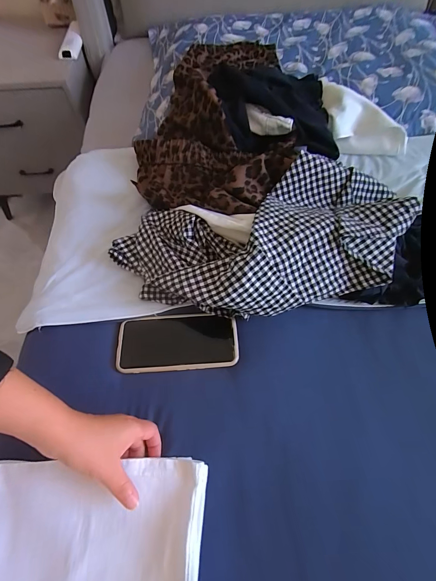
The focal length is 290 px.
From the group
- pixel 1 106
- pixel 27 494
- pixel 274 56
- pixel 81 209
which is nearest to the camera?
pixel 27 494

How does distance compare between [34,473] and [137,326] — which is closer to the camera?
[34,473]

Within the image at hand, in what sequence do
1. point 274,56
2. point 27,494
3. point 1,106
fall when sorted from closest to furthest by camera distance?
point 27,494
point 274,56
point 1,106

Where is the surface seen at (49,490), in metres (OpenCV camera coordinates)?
(-0.187, 0.222, 0.318)

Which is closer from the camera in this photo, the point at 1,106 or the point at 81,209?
the point at 81,209

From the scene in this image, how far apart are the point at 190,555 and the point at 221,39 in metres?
0.933

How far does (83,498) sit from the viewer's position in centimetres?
31.0

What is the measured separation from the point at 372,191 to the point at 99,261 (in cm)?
44.8

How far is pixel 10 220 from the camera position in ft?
3.788

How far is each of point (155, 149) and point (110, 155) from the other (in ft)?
0.435

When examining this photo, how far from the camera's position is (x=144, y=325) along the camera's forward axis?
16.98 inches

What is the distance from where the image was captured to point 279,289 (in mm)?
377

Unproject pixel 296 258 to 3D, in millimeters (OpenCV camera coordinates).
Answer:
(103, -42, 374)

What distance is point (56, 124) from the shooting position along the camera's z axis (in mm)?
798

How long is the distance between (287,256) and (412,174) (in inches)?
14.73

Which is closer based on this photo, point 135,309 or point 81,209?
point 135,309

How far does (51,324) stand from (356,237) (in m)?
0.449

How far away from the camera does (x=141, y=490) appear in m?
0.308

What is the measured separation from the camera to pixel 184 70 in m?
0.598

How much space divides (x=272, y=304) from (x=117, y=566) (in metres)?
0.325

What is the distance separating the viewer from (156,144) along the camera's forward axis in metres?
0.522

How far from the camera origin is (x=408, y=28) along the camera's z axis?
0.659 metres

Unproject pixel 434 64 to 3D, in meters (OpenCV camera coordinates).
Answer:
(0.458, -0.479, 0.607)
